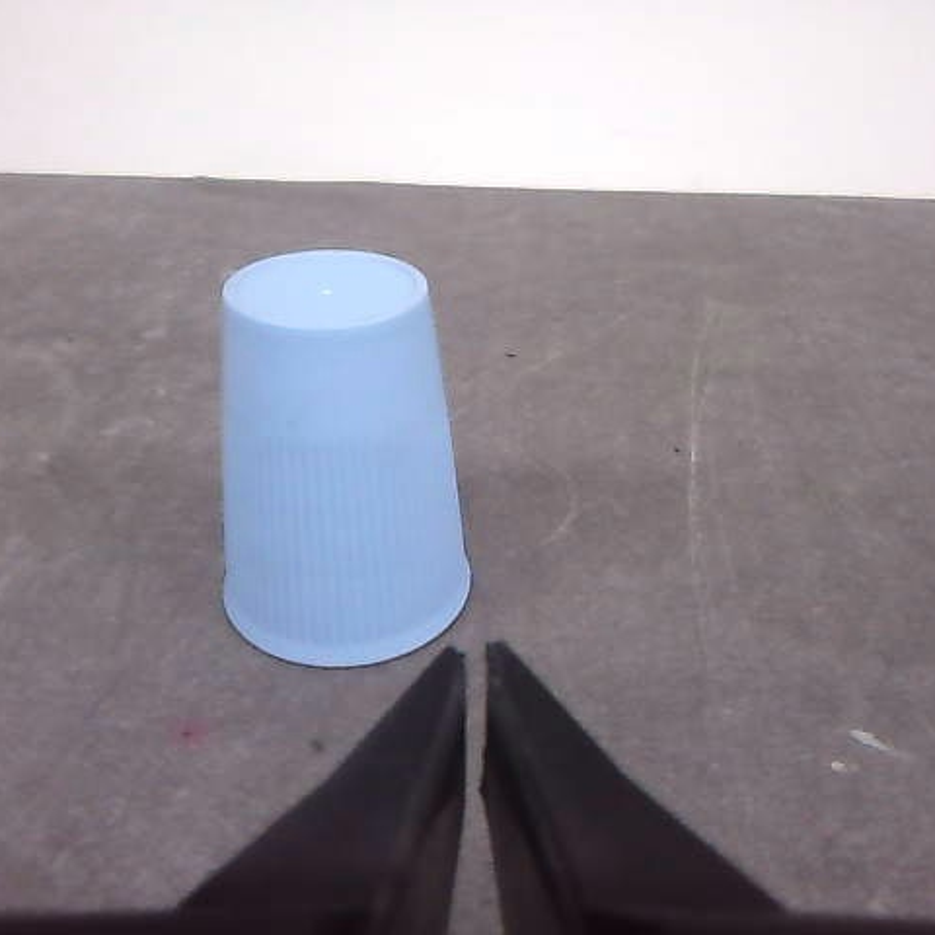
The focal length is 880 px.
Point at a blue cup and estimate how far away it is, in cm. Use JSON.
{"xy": [347, 573], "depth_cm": 25.7}
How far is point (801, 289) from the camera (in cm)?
53.2
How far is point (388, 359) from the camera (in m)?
0.235
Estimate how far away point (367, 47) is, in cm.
64.0
